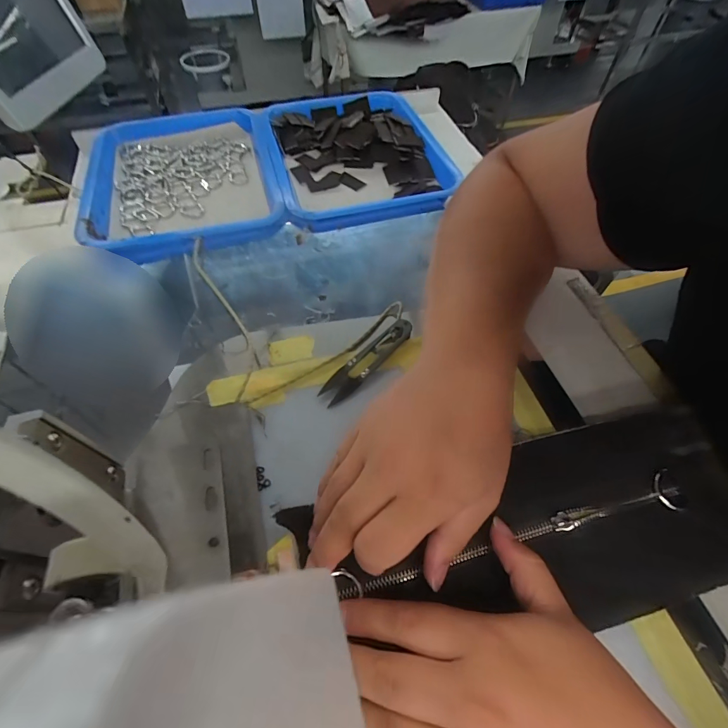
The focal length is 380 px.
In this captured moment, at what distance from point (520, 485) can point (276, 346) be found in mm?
224

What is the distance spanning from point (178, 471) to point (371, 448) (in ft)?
0.394

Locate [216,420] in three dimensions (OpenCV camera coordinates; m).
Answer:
(-0.115, 0.044, 0.295)

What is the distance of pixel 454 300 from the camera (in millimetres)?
261

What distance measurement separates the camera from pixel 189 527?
21.6cm

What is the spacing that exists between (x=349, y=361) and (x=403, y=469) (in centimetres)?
14.0

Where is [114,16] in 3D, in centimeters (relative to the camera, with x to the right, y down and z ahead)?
(-95.4, -132.8, 145.4)

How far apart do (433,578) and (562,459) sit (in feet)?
0.431

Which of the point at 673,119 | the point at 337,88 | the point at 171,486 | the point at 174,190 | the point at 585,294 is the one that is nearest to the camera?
the point at 171,486

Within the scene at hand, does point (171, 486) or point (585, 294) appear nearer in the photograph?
point (171, 486)

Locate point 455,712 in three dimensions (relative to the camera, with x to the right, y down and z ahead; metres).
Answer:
(0.040, 0.154, 0.167)

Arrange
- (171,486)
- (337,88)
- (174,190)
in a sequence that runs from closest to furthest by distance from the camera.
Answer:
(171,486), (174,190), (337,88)

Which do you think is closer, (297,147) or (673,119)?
(673,119)

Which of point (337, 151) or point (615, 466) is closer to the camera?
point (615, 466)

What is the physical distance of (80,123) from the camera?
5.449ft

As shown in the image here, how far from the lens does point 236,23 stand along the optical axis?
179.3 cm

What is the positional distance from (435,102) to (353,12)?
1.452m

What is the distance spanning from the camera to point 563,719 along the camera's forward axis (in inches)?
6.28

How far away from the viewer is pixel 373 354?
331 millimetres

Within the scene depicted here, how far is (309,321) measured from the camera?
0.356 meters

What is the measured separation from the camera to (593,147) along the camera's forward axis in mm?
282

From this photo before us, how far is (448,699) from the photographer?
17.0 centimetres

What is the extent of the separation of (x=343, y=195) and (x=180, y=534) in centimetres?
43.0
